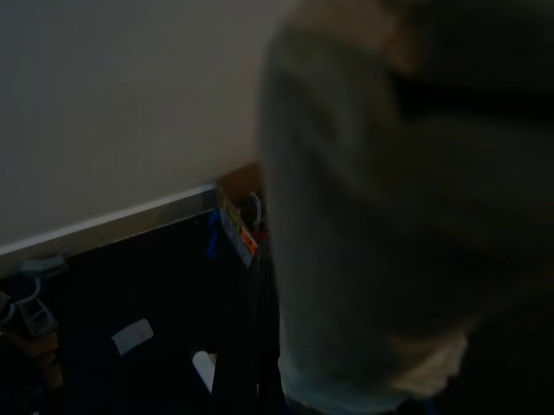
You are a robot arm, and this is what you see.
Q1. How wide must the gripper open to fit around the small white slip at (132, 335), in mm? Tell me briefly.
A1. The width of the small white slip at (132, 335) is 45 mm.

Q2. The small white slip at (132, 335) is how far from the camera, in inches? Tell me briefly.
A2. In camera coordinates, the small white slip at (132, 335) has a depth of 26.7 in.

